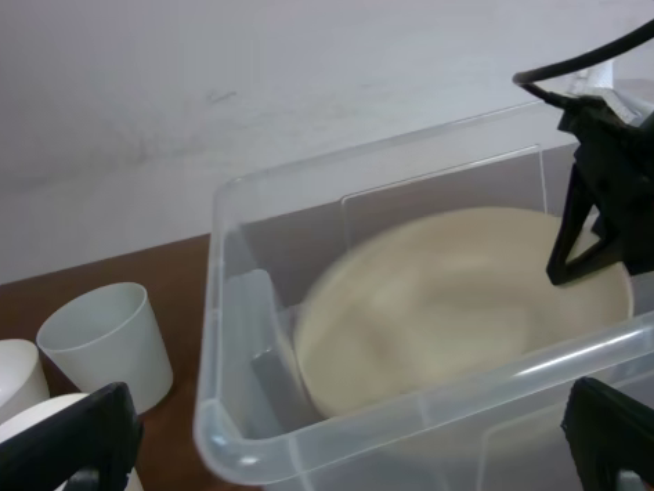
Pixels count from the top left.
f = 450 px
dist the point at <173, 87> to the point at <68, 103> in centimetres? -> 12 cm.
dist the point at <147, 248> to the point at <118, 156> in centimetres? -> 13 cm.
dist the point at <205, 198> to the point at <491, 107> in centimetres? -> 40 cm.
